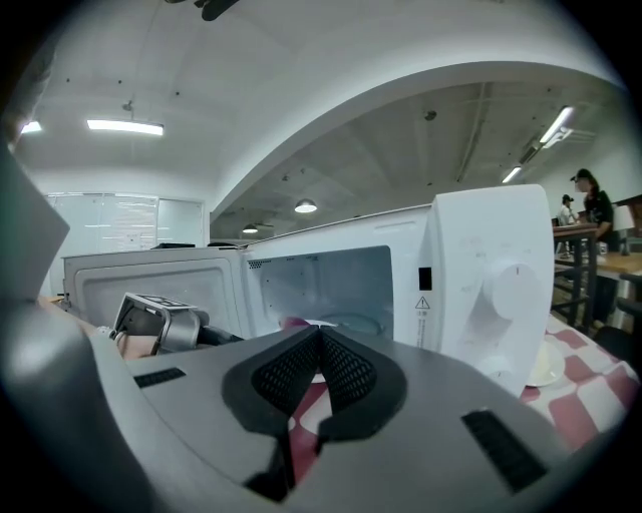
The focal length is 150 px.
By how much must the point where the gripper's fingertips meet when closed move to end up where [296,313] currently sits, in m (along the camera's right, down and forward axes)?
(-0.070, 0.123, 0.315)

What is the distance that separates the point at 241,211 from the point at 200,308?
5334 millimetres

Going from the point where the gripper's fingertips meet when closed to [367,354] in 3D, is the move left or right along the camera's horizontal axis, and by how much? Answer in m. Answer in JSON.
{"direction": "right", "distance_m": 0.030}

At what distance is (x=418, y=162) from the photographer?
295.3 cm

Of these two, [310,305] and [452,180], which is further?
[452,180]

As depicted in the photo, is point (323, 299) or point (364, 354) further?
point (323, 299)

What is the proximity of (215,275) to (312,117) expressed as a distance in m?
1.489

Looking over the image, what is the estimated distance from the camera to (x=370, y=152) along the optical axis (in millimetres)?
2774

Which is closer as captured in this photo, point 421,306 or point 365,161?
point 421,306

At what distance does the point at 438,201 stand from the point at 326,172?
3.861 meters

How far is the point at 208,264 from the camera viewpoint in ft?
0.809

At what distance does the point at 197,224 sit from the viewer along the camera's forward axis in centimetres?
251.0

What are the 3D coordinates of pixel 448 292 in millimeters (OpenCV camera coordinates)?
(94, 29, 92)

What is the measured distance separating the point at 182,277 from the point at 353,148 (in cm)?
338.6

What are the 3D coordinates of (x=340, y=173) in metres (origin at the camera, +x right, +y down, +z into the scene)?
(0.448, -1.989, 3.515)

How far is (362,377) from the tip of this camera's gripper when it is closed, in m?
0.053

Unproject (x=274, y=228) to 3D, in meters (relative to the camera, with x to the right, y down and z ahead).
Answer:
(-1.834, -0.922, 5.552)

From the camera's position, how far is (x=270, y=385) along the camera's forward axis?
0.188 feet

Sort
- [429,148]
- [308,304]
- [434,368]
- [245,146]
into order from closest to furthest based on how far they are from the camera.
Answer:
1. [434,368]
2. [308,304]
3. [245,146]
4. [429,148]

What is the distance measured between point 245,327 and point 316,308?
9.12 inches

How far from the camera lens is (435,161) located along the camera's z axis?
9.228ft

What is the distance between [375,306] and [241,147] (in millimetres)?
2716

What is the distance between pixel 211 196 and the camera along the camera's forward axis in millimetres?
2640

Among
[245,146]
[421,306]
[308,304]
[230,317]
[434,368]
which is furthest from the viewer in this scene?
[245,146]

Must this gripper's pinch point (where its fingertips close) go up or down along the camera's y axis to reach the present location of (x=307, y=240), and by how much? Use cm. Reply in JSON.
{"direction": "up", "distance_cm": 7.0}

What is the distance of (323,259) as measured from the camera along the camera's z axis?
1.645 feet

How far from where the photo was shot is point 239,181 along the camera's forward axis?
1874 mm
